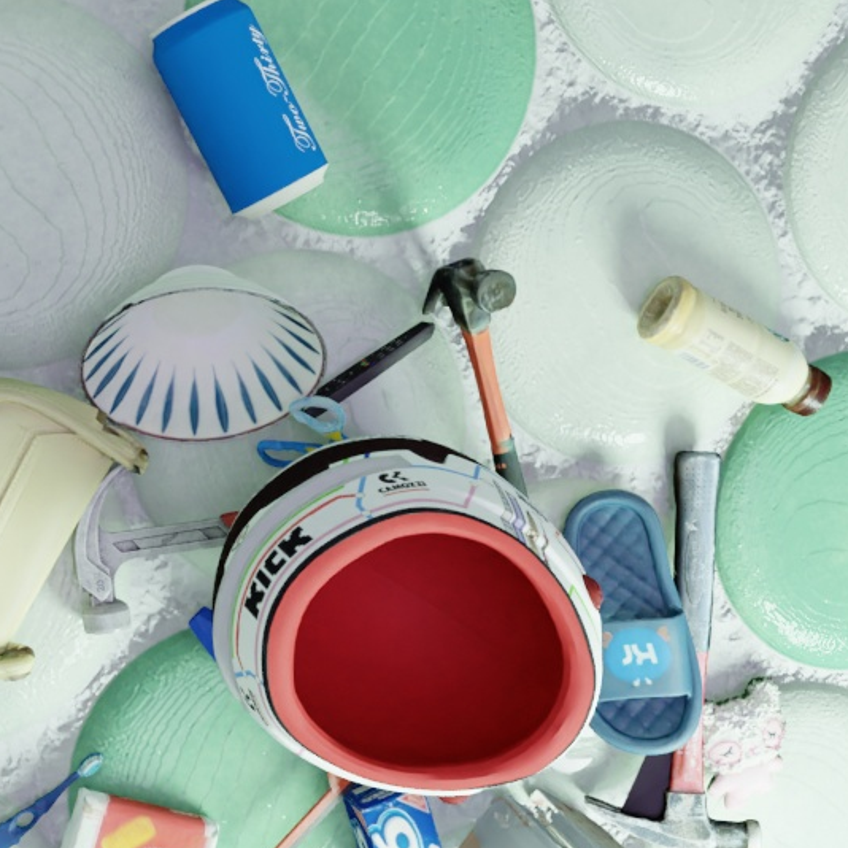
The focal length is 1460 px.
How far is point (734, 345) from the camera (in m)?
1.139
